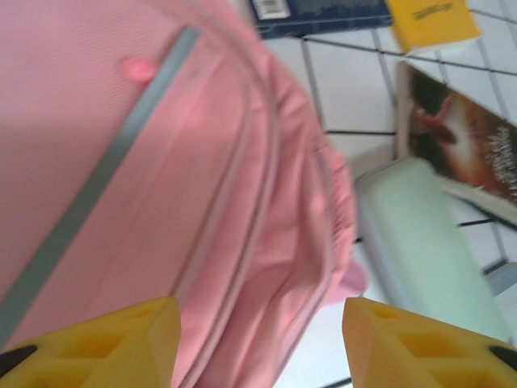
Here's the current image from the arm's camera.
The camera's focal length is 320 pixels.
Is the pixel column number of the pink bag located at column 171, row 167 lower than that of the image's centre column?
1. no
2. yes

2

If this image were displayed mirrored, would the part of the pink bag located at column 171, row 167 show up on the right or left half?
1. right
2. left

1

